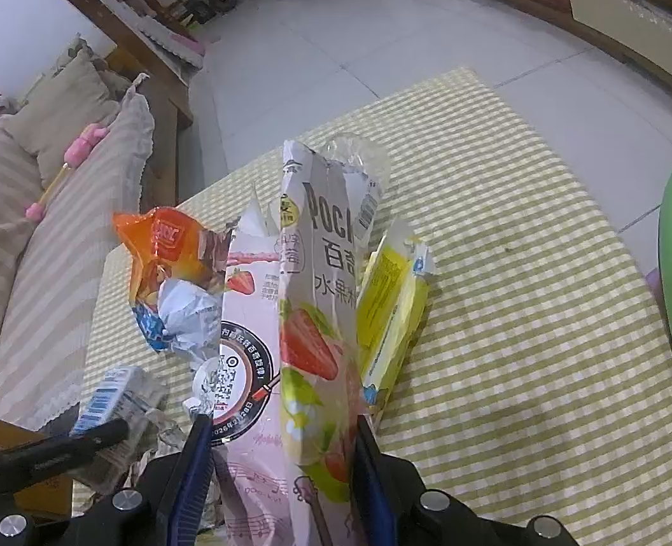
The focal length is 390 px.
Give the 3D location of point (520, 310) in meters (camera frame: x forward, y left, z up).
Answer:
(0.236, -0.122, -0.021)

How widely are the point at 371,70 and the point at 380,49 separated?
0.599 ft

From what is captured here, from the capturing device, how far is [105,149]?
3.564 feet

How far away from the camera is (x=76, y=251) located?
29.92 inches

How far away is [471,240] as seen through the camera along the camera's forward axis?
27.9cm

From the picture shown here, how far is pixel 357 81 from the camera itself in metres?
1.370

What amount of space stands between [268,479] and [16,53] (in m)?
2.281

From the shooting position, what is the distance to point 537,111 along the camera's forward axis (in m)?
0.936

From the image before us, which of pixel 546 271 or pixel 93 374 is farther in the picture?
pixel 93 374

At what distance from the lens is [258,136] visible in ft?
4.766

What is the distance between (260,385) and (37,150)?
5.790 ft

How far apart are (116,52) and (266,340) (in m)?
2.044

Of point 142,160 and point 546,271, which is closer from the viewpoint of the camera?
point 546,271

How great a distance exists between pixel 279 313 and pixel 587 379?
196mm

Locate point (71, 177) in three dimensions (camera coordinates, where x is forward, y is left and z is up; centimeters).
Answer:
(117.9, 94.9, 39.3)

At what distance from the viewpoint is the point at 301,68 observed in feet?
5.417

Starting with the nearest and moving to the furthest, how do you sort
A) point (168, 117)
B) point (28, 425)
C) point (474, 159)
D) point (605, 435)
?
point (605, 435), point (474, 159), point (28, 425), point (168, 117)

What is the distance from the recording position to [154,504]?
0.229 feet

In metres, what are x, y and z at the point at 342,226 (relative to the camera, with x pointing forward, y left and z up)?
(0.146, -0.003, 0.017)

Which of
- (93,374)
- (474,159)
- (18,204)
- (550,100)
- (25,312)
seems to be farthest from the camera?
(18,204)

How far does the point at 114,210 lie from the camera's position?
2.618ft

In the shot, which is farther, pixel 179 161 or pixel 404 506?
pixel 179 161

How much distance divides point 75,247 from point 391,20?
1671 millimetres
